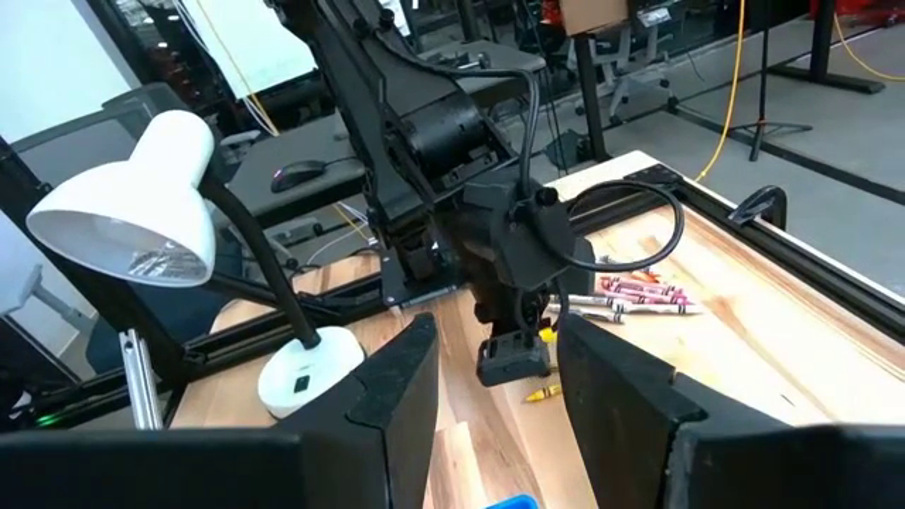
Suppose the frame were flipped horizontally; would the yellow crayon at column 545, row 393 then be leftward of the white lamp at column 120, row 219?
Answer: yes
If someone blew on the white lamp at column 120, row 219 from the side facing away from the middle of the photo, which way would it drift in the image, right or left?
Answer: right
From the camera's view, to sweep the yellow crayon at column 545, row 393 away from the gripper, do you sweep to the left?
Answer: no
